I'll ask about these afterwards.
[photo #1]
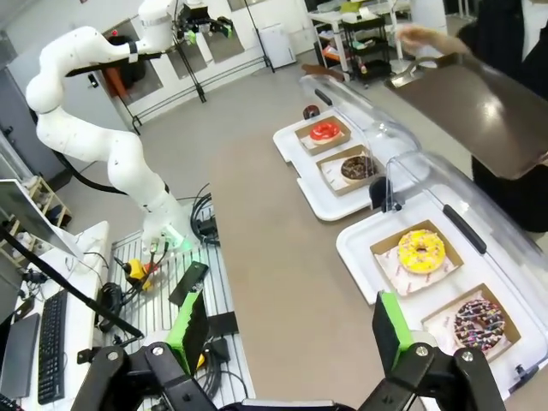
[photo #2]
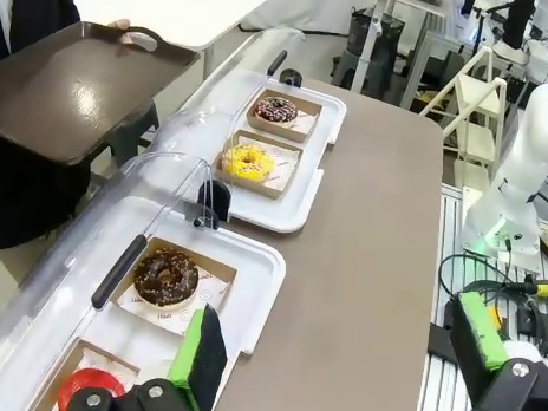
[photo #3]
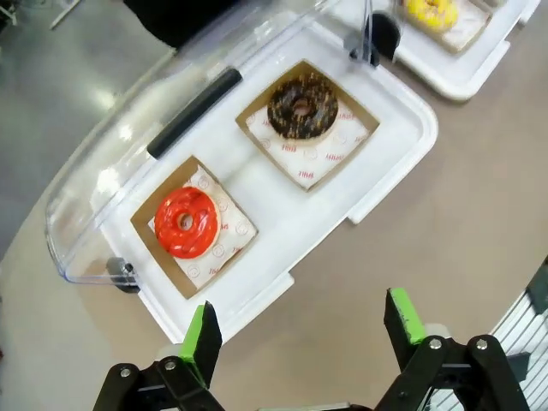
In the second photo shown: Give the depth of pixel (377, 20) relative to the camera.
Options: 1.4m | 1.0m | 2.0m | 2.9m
2.0m
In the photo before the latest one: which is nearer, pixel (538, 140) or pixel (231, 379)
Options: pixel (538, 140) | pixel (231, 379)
pixel (231, 379)
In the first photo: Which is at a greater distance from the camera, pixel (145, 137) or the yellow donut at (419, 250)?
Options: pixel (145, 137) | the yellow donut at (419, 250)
pixel (145, 137)
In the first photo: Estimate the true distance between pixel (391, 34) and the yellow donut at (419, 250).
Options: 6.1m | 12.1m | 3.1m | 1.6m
3.1m
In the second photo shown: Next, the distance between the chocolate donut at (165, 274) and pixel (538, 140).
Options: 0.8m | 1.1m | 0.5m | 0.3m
0.8m
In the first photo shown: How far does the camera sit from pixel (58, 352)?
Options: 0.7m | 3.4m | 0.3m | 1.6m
0.7m
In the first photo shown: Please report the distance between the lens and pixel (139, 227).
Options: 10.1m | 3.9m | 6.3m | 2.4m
2.4m
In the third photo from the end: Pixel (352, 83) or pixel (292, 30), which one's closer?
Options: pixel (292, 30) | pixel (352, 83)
pixel (352, 83)
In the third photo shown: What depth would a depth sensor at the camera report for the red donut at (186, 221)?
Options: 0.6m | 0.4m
0.4m
